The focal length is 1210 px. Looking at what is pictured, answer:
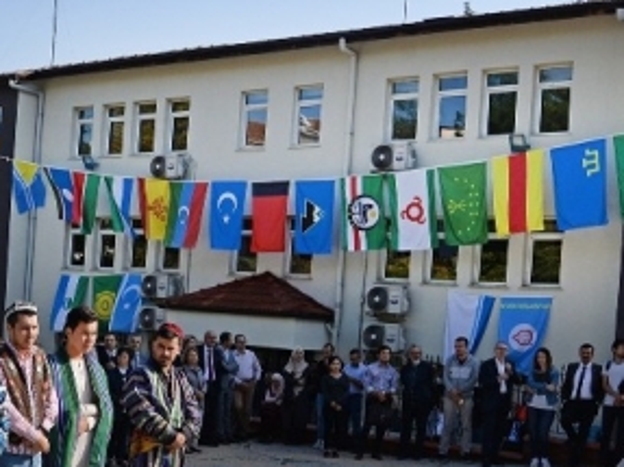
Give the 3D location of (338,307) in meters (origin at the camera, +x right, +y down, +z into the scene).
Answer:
(0.51, 1.49, 24.49)

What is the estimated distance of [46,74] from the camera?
30.3 m

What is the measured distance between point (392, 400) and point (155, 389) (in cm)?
1102

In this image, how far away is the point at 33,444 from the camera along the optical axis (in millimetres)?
6924

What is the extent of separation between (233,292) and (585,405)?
383 inches

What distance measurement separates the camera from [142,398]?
7921mm

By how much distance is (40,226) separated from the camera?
30043 millimetres

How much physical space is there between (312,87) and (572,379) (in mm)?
10717

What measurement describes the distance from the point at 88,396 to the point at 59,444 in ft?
1.27

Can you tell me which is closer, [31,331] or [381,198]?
[31,331]

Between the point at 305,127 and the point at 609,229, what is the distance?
7338mm

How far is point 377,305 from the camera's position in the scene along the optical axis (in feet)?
76.4

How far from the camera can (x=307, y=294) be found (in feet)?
82.1

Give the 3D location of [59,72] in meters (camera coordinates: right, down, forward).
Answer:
(-6.30, -4.03, 30.02)

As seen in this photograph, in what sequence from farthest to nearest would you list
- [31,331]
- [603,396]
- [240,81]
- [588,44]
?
[240,81], [588,44], [603,396], [31,331]

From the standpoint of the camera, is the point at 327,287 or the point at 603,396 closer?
the point at 603,396

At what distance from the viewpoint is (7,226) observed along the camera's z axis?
1196 inches

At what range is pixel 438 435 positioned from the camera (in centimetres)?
1925

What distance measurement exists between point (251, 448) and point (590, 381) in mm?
5192

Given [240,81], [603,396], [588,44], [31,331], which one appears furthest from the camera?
[240,81]

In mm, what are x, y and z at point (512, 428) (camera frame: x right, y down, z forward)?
(3018, 2976, 18631)

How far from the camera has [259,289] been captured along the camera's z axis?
24897 millimetres

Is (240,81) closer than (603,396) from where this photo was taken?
No
